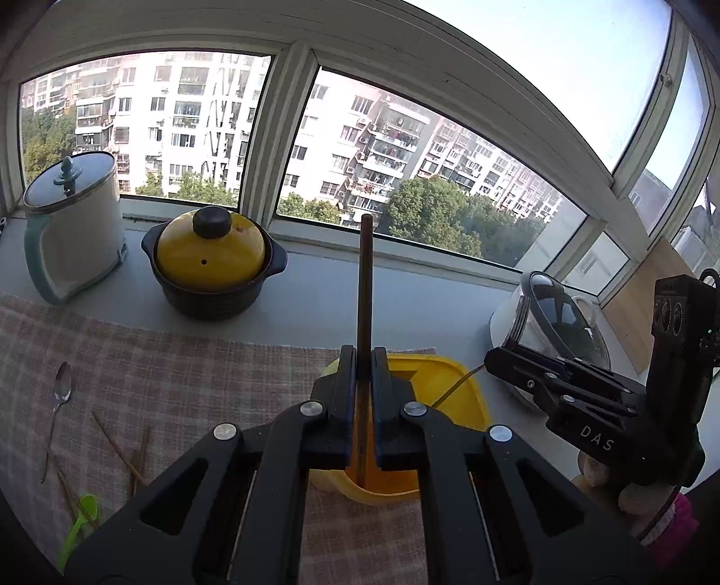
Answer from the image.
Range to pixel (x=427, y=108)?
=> Roughly 386 millimetres from the viewpoint.
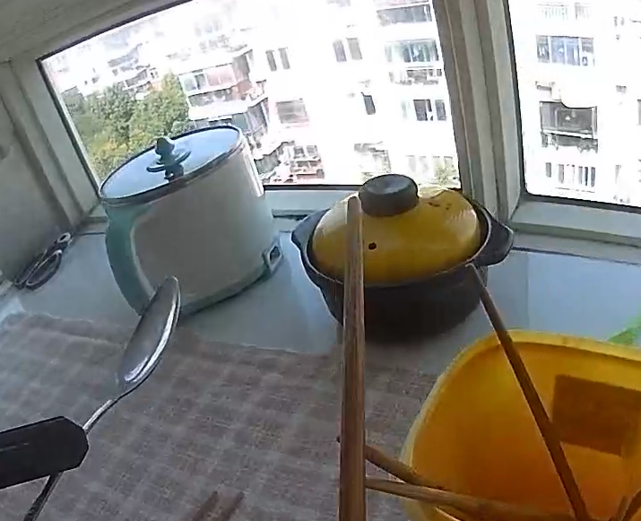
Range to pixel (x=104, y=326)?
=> Roughly 620 millimetres from the viewpoint.
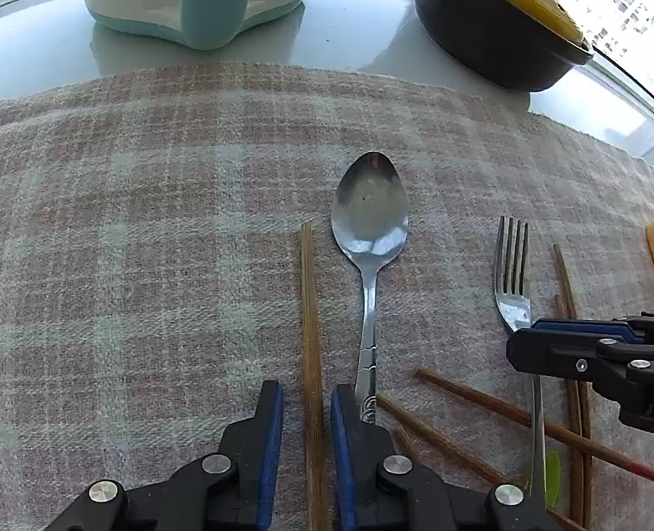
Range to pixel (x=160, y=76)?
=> Roughly 168 millimetres from the viewpoint.
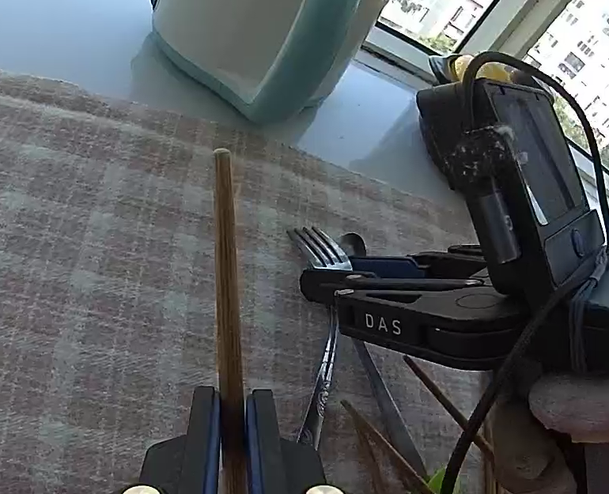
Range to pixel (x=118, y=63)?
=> Roughly 327 millimetres from the viewpoint.
